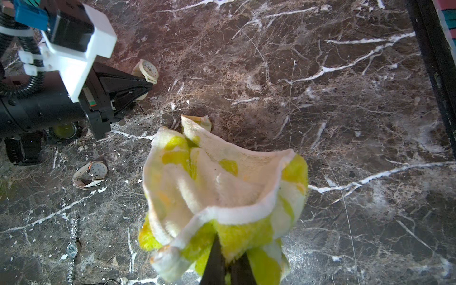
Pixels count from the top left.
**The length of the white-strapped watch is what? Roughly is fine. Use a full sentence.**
The object referred to as the white-strapped watch is roughly 0.08 metres long.

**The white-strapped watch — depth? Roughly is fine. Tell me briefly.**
The depth at the white-strapped watch is 0.30 metres.

